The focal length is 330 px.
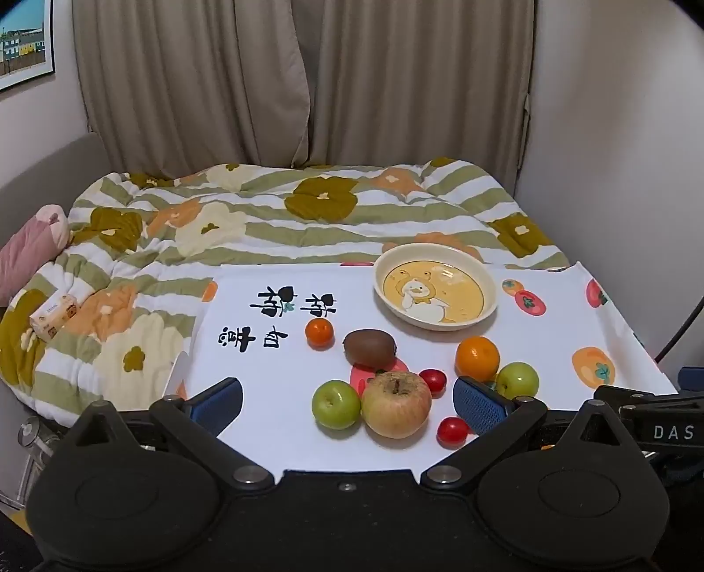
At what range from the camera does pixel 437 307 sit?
1.576 feet

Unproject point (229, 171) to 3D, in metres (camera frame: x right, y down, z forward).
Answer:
(-0.519, -0.588, 1.289)

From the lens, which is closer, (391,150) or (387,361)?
(387,361)

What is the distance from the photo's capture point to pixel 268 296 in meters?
0.507

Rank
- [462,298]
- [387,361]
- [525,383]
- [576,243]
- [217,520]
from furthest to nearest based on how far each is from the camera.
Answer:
[576,243]
[462,298]
[387,361]
[525,383]
[217,520]

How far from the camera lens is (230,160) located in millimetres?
1348

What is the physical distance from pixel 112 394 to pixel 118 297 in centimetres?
34.5

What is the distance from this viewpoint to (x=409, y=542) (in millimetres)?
43

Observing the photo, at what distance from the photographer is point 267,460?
0.315 metres

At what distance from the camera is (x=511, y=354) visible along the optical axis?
42.0cm

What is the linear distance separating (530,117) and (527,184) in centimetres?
33.9

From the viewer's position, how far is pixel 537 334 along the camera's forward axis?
44.6cm

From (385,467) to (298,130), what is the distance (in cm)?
125.9

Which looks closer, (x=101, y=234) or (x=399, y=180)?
(x=101, y=234)

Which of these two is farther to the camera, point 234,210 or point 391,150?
point 391,150

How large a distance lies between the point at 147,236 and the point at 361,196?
2.492 feet

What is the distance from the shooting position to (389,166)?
1.454 metres

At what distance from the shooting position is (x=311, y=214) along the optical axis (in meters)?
1.058

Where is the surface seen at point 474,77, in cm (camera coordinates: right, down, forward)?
(57.9, -104.0, 114.5)

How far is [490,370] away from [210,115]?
1455mm

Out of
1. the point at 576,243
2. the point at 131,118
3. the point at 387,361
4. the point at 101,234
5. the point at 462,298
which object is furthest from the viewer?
the point at 131,118

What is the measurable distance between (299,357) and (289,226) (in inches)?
26.66

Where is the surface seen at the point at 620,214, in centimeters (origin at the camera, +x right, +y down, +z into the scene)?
(89.7, -29.8, 76.9)
